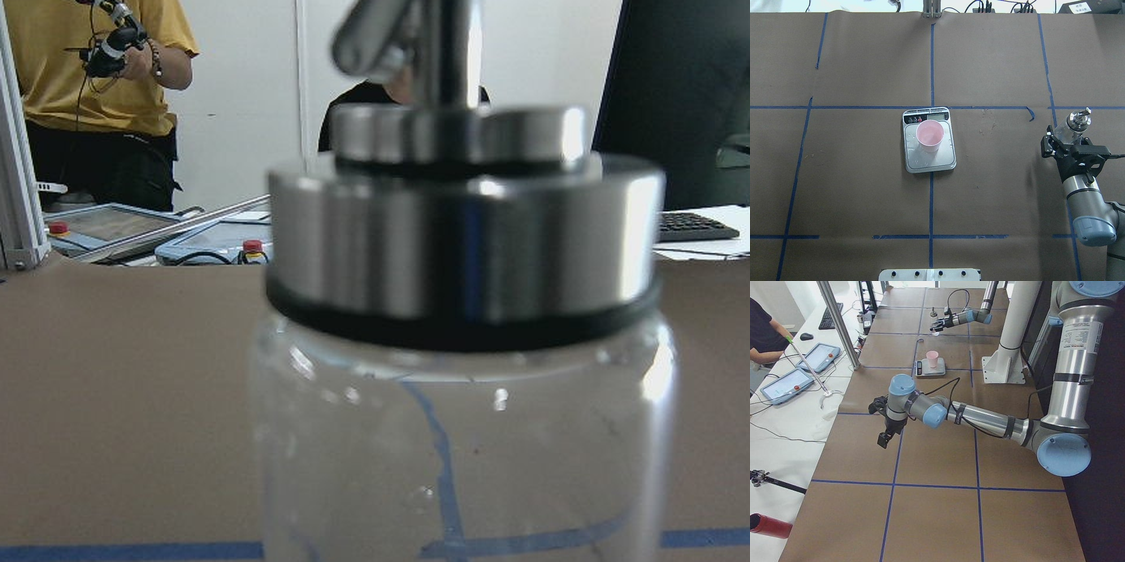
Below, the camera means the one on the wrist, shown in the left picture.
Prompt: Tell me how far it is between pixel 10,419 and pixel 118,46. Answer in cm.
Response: 121.2 cm.

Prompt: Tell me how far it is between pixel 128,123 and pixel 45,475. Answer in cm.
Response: 150.2 cm.

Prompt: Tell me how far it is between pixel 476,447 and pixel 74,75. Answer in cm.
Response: 171.2 cm.

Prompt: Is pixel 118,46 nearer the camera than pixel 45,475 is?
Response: No.

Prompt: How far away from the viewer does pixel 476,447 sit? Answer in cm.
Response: 27.3 cm.

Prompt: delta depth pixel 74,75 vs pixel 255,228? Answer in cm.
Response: 53.8 cm.

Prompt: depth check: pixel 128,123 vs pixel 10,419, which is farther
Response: Pixel 128,123.

